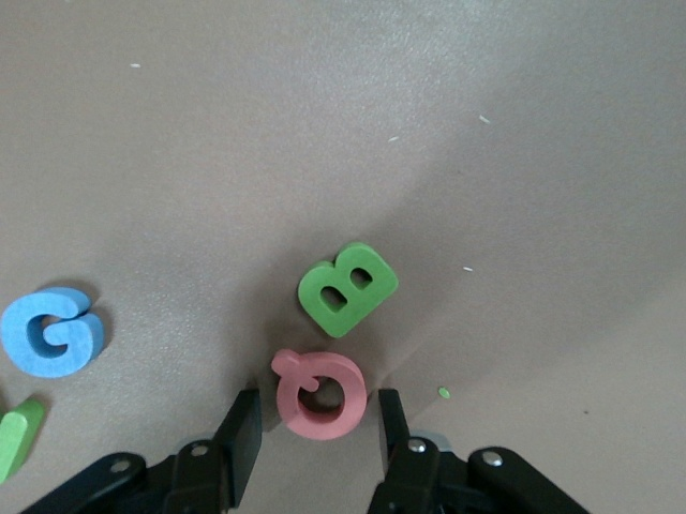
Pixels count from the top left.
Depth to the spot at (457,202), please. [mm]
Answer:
Measured from the camera, the spot at (457,202) is 143 mm away.
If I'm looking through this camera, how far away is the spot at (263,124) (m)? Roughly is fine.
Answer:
Seen from the camera, the spot at (263,124) lies at a depth of 0.14 m.
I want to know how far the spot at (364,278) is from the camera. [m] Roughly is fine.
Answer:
The spot at (364,278) is at a depth of 0.14 m.
